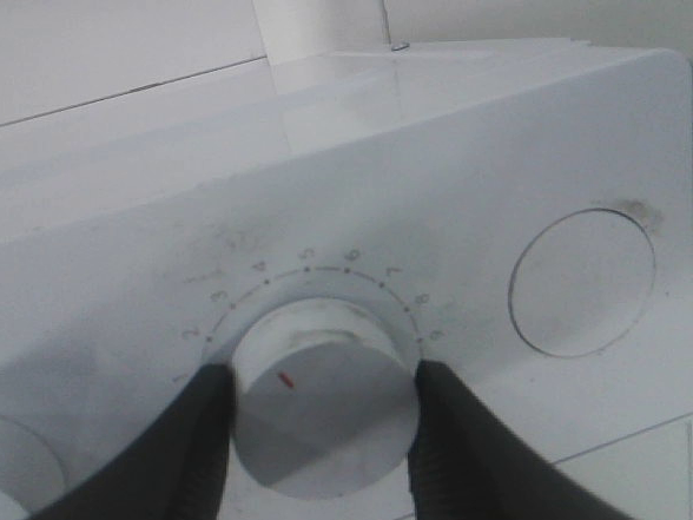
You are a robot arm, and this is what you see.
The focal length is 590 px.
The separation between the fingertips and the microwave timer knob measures 1.0 cm.
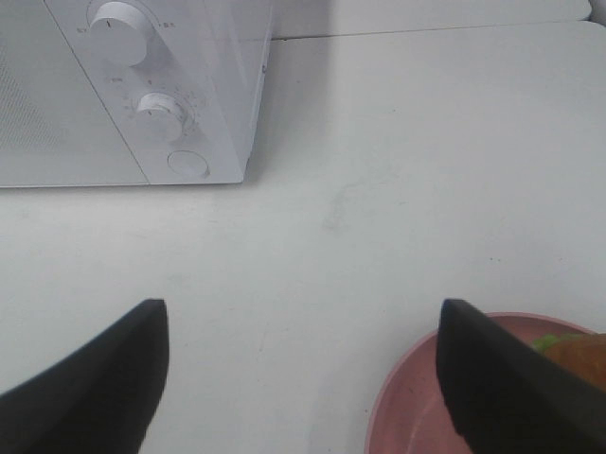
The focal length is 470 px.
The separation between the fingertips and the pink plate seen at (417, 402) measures 23.8 cm.
